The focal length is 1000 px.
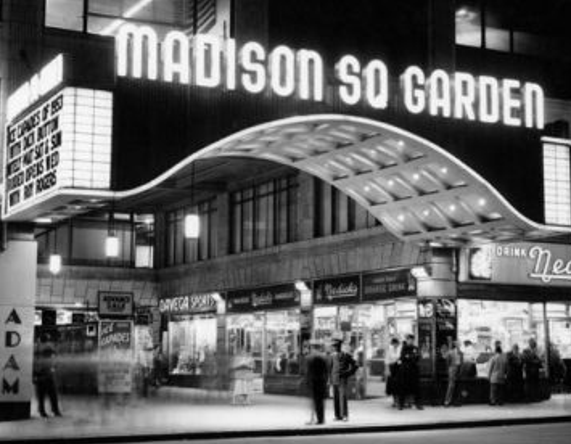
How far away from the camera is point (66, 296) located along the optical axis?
150 feet

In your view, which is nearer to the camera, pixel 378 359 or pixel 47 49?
pixel 47 49

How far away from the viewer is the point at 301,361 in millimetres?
35644

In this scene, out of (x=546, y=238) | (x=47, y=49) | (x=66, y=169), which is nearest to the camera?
(x=66, y=169)

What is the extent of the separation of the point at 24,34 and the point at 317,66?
763cm

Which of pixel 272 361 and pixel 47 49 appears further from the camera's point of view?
pixel 272 361

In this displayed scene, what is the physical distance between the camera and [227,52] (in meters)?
22.9

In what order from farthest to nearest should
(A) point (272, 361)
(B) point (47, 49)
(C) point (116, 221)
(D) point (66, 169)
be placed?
1. (C) point (116, 221)
2. (A) point (272, 361)
3. (B) point (47, 49)
4. (D) point (66, 169)

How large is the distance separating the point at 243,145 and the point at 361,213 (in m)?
8.05

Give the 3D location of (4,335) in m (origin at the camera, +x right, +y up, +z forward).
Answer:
(-6.82, -2.75, 24.13)

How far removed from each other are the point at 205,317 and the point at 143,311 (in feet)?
30.8

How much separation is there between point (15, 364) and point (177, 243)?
2236cm

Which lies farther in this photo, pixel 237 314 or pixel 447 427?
pixel 237 314

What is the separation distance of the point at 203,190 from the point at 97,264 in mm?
7301

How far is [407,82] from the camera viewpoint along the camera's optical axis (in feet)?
80.9

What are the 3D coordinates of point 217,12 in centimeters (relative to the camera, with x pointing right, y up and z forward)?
(-200, 621, 2962)

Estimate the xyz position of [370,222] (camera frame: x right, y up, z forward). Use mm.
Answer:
(2745, -26, 32291)

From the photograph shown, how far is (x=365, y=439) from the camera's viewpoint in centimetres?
1988

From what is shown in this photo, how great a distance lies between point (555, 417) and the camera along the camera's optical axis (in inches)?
982

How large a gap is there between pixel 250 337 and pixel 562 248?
13.0 meters

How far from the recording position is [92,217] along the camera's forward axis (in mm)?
46663

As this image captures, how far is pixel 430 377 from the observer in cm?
2951

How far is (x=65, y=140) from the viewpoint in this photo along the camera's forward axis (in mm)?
20448
